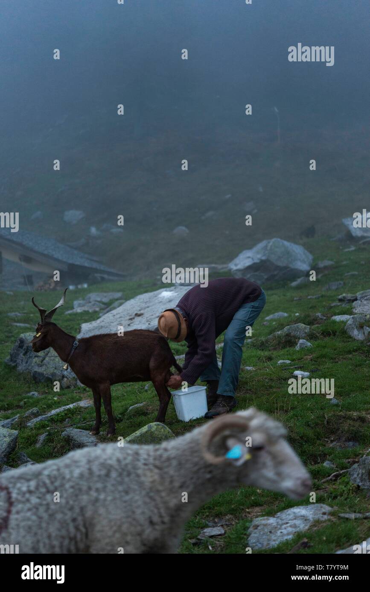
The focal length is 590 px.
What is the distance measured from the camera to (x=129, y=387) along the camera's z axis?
11.9m

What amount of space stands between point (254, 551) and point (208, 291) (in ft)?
13.1

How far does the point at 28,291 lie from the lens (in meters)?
28.8

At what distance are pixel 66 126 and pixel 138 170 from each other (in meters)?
21.8

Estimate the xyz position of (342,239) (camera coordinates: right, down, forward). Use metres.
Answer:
(7.92, -2.86, 29.64)

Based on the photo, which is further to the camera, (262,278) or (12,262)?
(12,262)

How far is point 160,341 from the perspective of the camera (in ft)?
30.0

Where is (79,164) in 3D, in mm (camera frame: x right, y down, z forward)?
(-12082, -15140, 67562)

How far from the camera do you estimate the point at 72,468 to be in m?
4.52

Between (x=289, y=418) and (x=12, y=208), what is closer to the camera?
(x=289, y=418)

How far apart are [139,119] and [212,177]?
2190cm

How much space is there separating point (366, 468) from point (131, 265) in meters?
33.5

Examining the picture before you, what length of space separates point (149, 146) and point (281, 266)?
48161 mm

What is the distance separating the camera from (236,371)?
356 inches

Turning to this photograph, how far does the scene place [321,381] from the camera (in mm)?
9555

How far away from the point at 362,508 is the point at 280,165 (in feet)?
178

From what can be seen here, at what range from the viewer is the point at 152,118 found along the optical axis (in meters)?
75.0

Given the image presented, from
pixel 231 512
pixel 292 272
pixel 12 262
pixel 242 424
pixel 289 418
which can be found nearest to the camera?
pixel 242 424

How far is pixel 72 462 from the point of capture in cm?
459

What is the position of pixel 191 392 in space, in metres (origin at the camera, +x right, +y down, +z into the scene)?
(0.10, 1.43, 8.74)

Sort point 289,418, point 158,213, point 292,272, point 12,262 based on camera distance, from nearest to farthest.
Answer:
point 289,418
point 292,272
point 12,262
point 158,213

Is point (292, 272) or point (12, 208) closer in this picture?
point (292, 272)

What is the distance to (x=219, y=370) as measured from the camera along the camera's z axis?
9727 millimetres
